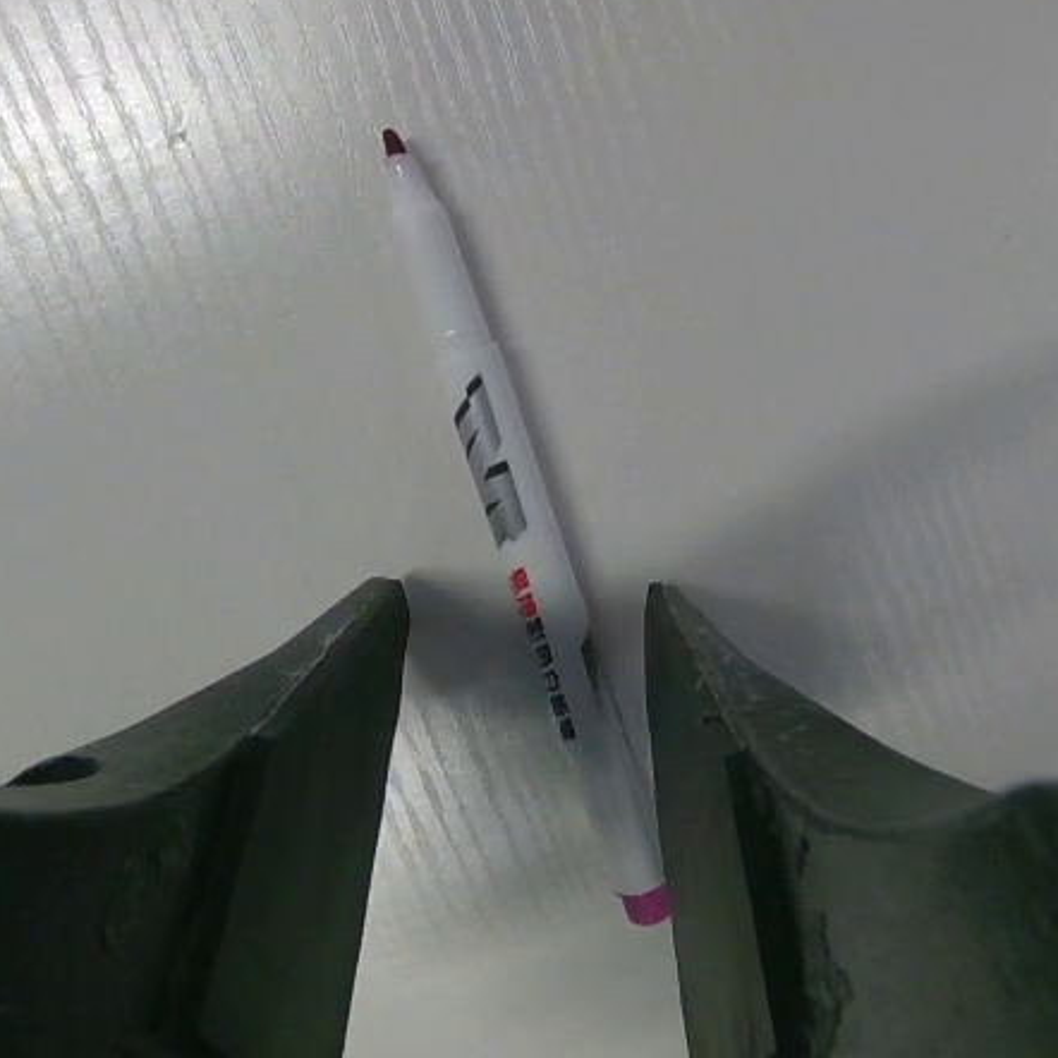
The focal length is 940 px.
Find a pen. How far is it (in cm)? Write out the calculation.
Pixel: (487, 417)
Endpoints: (391, 131), (655, 923)
Apparent size = √((655 − 391)² + (923 − 131)²) = 835 px
Actual size ≈ 13.5 cm
Distance from the camera = focal length × actual size / apparent size = 940 × 13.5 / 835 = 15.2 cm
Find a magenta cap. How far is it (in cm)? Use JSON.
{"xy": [647, 908], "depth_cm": 16.0}
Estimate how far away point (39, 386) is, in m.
0.144
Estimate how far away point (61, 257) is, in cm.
14.0
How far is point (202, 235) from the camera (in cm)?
13.9
